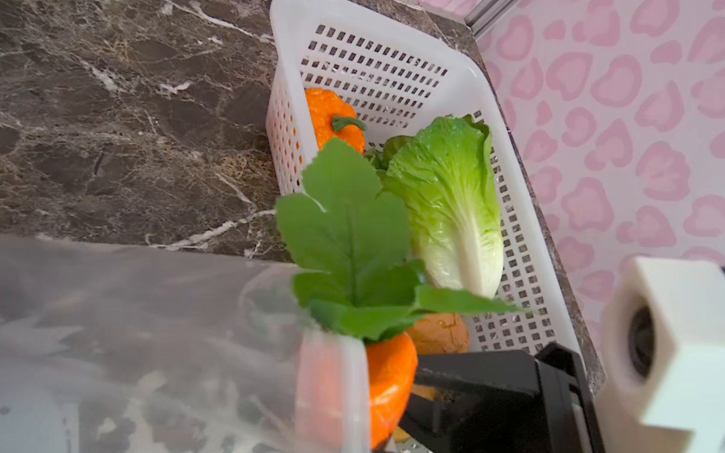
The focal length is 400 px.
In this image, the depth of the spot at (396, 191) is roughly 35.8 cm.
In this image, the depth of the spot at (634, 138) is roughly 63.6 cm.
In this image, the depth of the spot at (648, 67) is roughly 61.5 cm.
In this image, the depth of the spot at (188, 107) is roughly 34.3 cm.
In this image, the depth of the spot at (136, 200) is roughly 29.1 cm.
In this image, the depth of the spot at (599, 221) is roughly 68.5 cm.
In this image, the depth of the spot at (519, 260) is roughly 41.6 cm.
